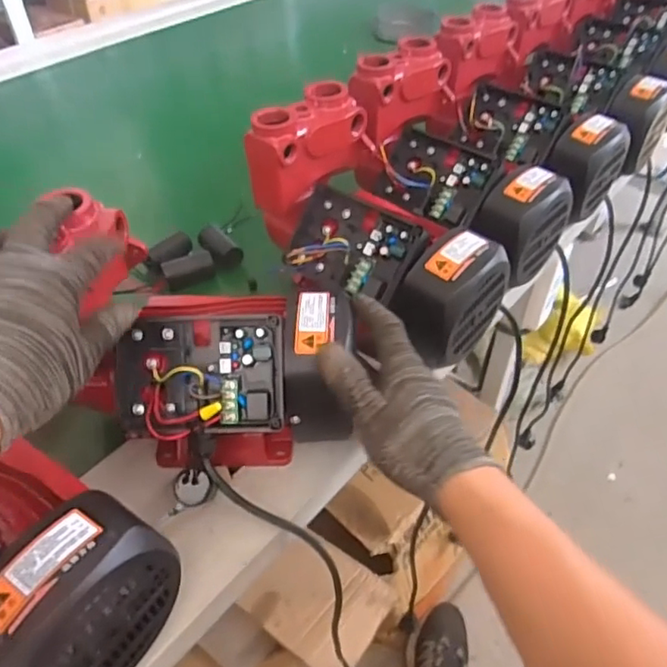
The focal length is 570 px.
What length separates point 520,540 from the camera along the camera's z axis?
0.338m

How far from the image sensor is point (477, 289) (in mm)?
494

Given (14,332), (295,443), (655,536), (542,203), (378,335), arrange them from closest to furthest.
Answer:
(14,332)
(378,335)
(295,443)
(542,203)
(655,536)

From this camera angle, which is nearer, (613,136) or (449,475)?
(449,475)

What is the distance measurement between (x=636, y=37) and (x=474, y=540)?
821 mm

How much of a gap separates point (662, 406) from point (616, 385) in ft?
0.356

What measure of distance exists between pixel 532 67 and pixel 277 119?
47.2 cm

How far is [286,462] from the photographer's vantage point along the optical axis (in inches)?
19.56

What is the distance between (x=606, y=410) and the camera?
4.516 feet

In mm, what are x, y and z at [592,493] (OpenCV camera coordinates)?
(609, 377, 1346)

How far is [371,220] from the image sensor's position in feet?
1.754

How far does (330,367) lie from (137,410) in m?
0.153

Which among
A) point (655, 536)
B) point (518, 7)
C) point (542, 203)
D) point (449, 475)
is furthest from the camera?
point (655, 536)

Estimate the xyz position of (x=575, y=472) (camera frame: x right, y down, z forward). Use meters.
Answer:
(0.573, 0.329, 1.353)

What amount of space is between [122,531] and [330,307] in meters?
0.218

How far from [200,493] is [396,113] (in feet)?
1.450

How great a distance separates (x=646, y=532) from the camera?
130.1 centimetres

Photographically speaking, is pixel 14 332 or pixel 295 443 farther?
pixel 295 443

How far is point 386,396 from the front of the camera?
39.6 cm

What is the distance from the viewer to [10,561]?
315 mm

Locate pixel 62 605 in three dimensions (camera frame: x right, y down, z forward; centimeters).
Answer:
(-14.4, 14.5, 30.5)

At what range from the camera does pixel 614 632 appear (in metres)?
0.302

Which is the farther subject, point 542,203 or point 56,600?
point 542,203
